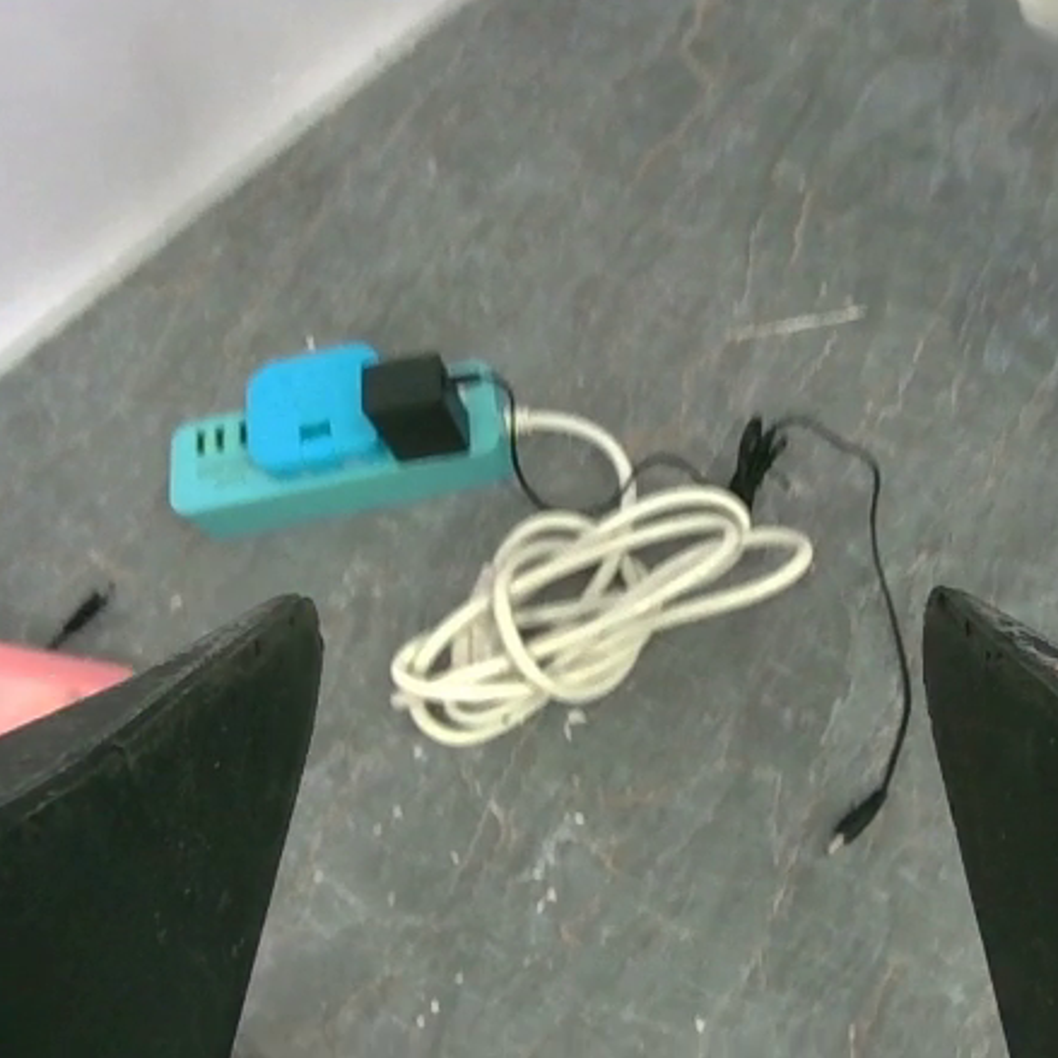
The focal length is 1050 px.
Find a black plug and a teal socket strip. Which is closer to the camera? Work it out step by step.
Black plug: pixel (418, 406), depth ~ 43.3 cm
Teal socket strip: pixel (225, 473), depth ~ 48.5 cm
Depths: 43.3 < 48.5
Answer: black plug
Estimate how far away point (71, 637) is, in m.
0.492
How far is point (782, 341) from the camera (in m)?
0.515
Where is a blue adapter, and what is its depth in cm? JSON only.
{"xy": [309, 406], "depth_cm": 47.5}
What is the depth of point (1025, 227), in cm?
52.6
